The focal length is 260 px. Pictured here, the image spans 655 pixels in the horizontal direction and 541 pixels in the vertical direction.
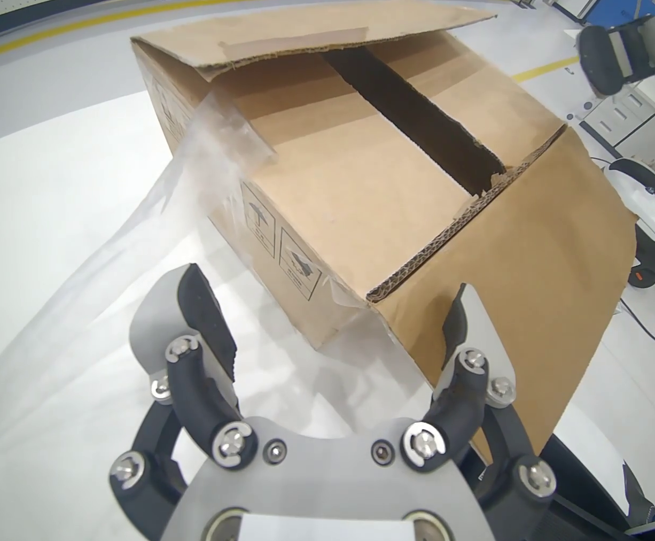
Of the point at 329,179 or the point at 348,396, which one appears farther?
the point at 348,396

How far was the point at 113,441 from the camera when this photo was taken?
198 mm

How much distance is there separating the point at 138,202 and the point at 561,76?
158.27 inches

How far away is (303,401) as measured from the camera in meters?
0.24

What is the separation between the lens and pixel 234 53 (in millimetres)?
122

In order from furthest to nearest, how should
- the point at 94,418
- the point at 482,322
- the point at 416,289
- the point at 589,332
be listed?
the point at 94,418
the point at 589,332
the point at 416,289
the point at 482,322

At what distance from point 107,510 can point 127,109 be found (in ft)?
1.48

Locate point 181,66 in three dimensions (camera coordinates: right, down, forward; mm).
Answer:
(-95, -132, 158)

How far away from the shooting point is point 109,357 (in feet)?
0.73

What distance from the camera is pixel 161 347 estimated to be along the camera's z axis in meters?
0.08

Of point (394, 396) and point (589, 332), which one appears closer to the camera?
point (589, 332)

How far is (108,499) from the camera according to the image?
0.18 m

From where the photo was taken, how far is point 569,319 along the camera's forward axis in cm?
15.3

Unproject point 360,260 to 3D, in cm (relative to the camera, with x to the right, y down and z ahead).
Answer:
(1.7, -0.5, 12.7)

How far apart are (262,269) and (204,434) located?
171 mm

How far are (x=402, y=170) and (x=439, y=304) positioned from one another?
0.09 m

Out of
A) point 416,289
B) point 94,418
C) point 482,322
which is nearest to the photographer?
point 482,322

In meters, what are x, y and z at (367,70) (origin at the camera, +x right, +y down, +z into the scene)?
(0.038, -0.196, 0.244)

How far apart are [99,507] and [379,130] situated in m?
0.35

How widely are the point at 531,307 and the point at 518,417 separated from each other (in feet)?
0.32

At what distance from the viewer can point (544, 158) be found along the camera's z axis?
19.5cm

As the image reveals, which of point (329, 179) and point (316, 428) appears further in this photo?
point (316, 428)

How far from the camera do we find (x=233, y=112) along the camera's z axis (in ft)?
0.43
